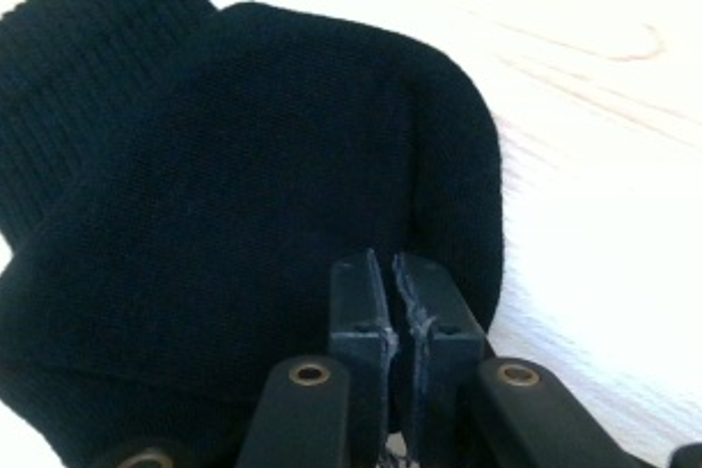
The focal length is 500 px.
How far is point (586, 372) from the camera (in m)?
0.111
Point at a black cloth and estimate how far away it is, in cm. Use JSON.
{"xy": [297, 147], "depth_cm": 10.2}
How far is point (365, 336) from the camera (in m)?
0.074
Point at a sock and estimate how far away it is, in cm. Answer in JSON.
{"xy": [19, 102], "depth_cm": 10.1}
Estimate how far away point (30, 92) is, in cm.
10.1
